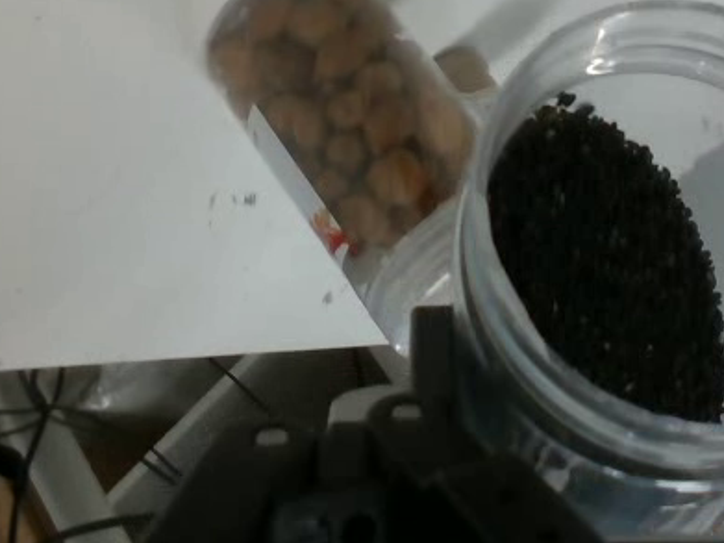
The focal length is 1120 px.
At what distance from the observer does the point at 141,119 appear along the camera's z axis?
0.384 meters

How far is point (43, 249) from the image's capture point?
413 millimetres

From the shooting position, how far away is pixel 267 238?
499mm

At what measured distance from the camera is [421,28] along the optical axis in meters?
0.429

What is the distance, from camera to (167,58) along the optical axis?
14.39 inches

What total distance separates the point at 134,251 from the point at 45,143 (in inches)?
3.44

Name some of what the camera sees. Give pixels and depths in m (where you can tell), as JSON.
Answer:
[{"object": "clear jar", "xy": [687, 245]}, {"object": "white-lidded jar", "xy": [345, 121], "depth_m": 0.338}]

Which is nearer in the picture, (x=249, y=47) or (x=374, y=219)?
(x=374, y=219)

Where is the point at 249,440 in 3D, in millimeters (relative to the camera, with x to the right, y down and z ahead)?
(-14, 20, 139)

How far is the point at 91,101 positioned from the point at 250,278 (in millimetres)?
172

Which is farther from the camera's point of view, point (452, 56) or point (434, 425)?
point (452, 56)

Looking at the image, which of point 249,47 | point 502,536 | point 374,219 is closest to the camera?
point 502,536

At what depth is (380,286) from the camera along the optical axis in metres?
0.329

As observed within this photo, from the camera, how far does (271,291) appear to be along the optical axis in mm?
543

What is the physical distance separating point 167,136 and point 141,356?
0.155 metres

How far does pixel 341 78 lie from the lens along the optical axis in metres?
0.342

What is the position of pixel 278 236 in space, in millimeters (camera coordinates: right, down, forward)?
(-37, -16, 503)

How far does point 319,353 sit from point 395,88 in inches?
44.31
